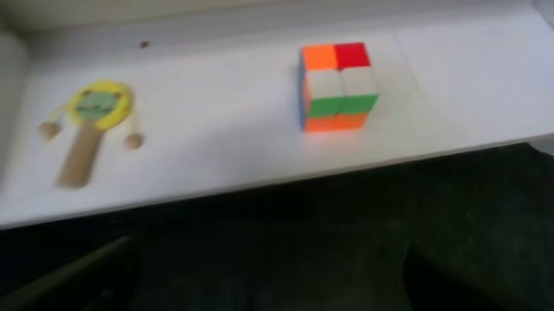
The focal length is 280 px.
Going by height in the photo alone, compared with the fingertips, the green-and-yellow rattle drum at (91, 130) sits higher.
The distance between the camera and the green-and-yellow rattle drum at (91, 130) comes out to 24.2 cm.
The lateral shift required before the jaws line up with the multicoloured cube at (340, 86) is 4.5 cm right.
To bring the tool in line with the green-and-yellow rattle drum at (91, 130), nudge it left.
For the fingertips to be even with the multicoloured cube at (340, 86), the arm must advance 13.7 cm.
